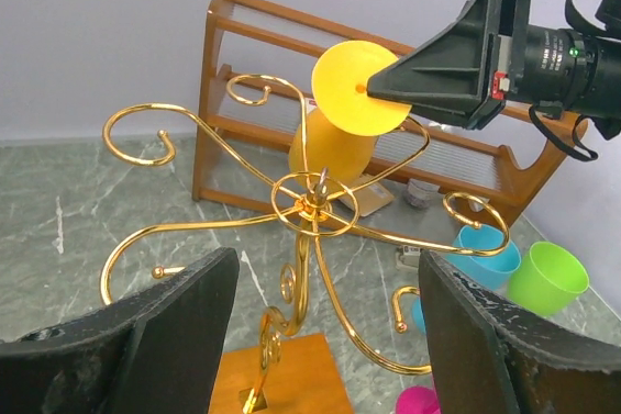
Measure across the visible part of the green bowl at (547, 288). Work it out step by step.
Physical span: about 7.5 cm
Edge pixels: (521, 264), (574, 298)
Span in the image = sqrt((574 - 521)^2 + (298 - 264)^2) = 63 px
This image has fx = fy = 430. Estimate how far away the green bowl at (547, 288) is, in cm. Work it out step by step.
Depth = focal length * physical span / span in the image = 430 * 7.5 / 63 = 51.2 cm
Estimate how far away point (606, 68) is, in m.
0.301
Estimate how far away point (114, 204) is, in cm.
61.9
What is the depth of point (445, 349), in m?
0.108
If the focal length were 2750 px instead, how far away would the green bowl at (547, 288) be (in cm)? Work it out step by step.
Depth = focal length * physical span / span in the image = 2750 * 7.5 / 63 = 327.4 cm
